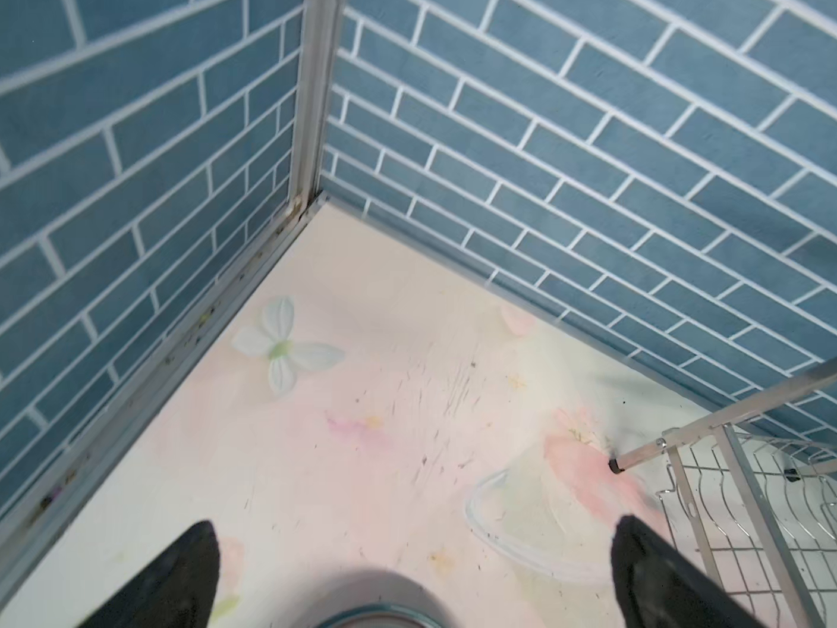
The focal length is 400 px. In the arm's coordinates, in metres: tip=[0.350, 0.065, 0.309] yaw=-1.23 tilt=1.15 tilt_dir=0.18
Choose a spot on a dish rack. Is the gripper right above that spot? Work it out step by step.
Dish rack: pixel (750, 498)
Where the gripper would land: (290, 595)
Error right in the image ≈ 0.349 m
Error up in the image ≈ 0.058 m
Image right, in the arm's axes = (cos(yaw), sin(yaw)) = (cos(-1.23), sin(-1.23)) = (0.334, -0.942)
Image up, in the arm's axes = (-sin(yaw), cos(yaw)) = (0.942, 0.334)
Move = error right · image right + error up · image up = 0.349 · (0.334, -0.942) + 0.058 · (0.942, 0.334) = (0.171, -0.309) m
Target = tip + move = (0.350, 0.065) + (0.171, -0.309) = (0.521, -0.244) m
Distance to move = √(0.171² + (-0.309)²) = 0.353 m
Lined up (within 0.02 m)? 0.353 ≥ 0.02, so no
